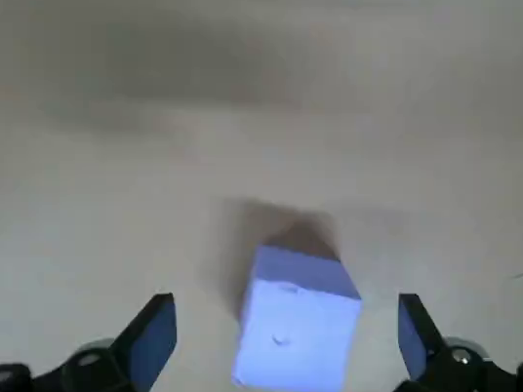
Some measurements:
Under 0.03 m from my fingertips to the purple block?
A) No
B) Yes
A)
